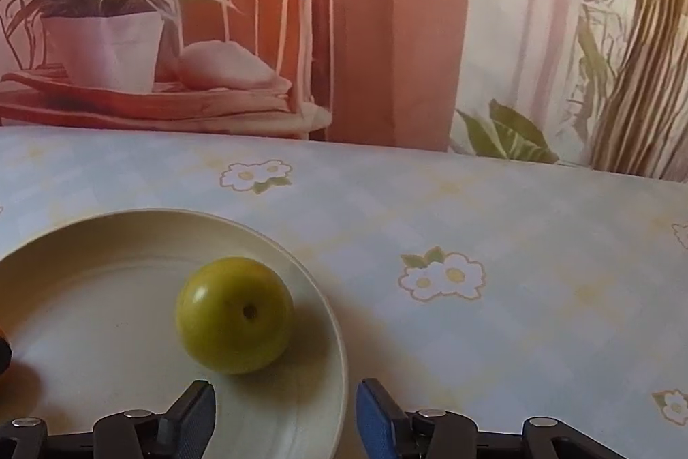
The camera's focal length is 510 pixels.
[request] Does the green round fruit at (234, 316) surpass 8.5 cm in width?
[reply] No
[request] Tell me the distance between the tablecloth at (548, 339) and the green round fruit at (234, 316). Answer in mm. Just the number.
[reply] 149
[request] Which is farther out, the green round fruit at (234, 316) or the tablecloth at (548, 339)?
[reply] tablecloth
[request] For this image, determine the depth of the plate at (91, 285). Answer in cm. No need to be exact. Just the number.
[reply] 25
